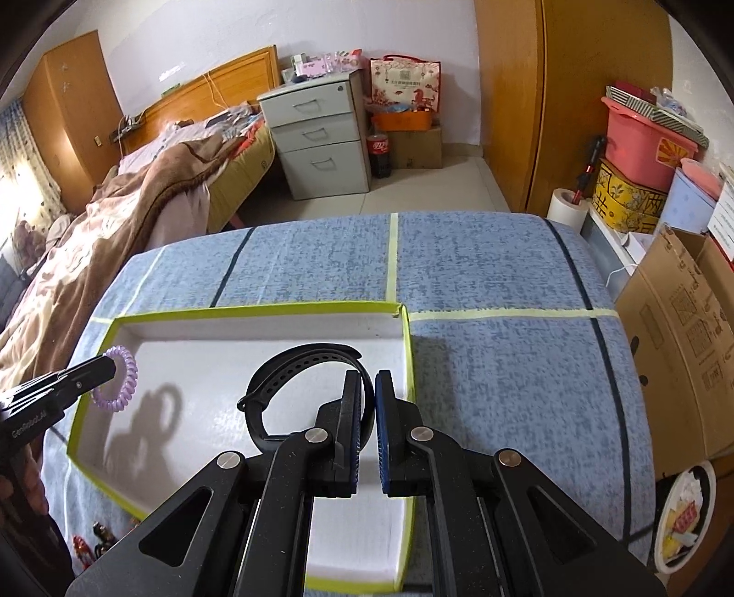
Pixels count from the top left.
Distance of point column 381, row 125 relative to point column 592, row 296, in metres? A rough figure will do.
1.32

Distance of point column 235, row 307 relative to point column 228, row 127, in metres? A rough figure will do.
1.34

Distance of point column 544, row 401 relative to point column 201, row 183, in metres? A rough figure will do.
1.00

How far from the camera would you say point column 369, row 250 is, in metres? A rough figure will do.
0.23

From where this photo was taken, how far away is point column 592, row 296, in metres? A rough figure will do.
0.17

